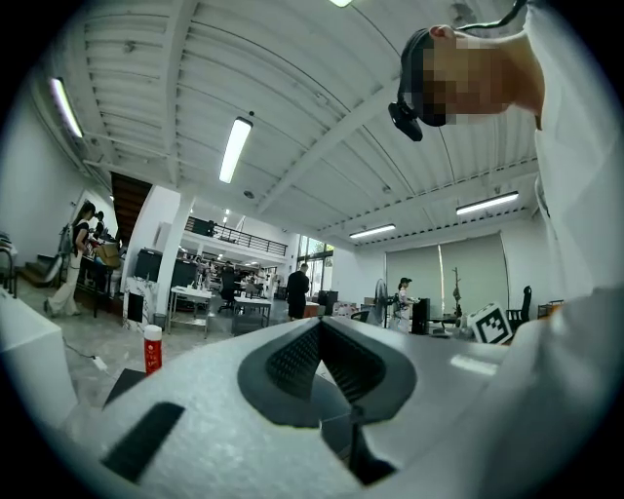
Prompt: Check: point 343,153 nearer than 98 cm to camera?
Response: No.

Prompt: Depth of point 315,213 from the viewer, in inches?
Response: 138.2 in.

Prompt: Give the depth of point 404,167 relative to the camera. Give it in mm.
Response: 1799 mm.

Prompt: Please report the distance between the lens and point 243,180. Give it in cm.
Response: 245.8 cm.

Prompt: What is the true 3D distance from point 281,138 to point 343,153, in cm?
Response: 84.0 cm.

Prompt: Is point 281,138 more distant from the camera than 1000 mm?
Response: Yes.

